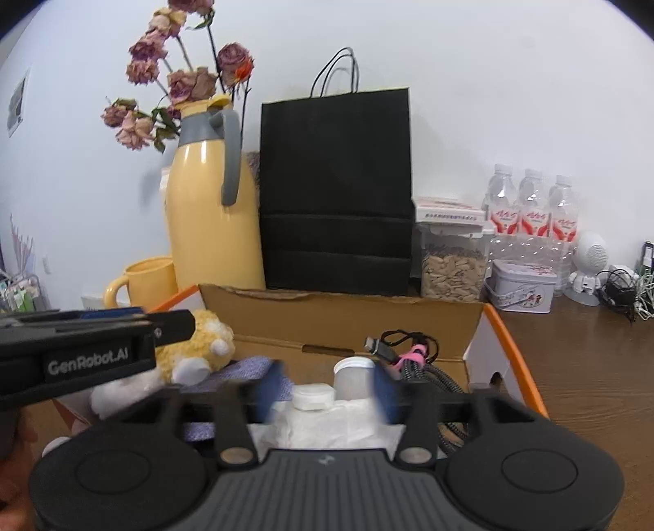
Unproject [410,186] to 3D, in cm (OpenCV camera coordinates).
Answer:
(12.0, -15.7, 41.0)

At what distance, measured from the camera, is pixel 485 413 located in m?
0.07

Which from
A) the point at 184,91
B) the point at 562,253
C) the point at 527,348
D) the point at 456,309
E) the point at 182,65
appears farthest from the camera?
the point at 182,65

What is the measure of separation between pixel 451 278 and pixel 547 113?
0.39 meters

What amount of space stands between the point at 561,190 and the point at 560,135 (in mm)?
113

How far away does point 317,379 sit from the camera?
289 millimetres

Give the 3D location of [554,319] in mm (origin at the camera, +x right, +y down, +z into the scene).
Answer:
(354, 38, 379)

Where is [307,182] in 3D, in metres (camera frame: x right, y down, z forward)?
(-0.033, -0.180, 0.465)

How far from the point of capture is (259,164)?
0.48 meters

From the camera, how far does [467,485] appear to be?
0.04 meters

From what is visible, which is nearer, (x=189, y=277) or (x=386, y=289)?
(x=189, y=277)

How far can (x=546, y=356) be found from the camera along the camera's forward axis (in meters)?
0.29

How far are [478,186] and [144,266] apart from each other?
2.013ft

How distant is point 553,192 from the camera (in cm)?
41.9

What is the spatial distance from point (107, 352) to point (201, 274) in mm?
329

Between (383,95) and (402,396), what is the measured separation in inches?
17.08

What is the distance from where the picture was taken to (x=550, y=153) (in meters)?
0.41

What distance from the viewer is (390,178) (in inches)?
16.43

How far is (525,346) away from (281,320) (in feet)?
0.99

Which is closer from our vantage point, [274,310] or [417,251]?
[274,310]

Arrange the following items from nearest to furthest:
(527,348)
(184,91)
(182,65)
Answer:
(527,348) < (184,91) < (182,65)

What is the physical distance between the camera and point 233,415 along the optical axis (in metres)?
0.07
